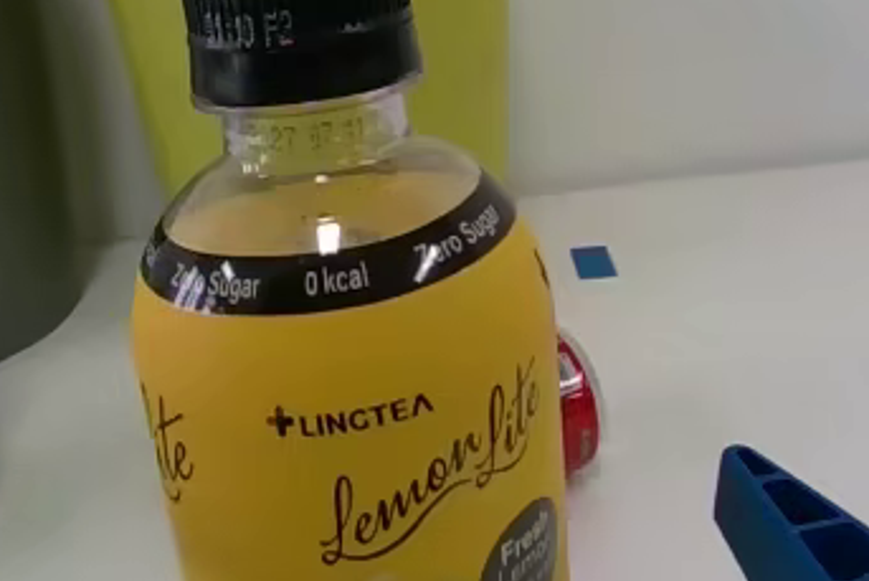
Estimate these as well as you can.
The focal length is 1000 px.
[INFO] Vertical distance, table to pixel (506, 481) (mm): 137
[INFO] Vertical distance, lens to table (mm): 221
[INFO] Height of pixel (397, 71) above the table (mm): 191
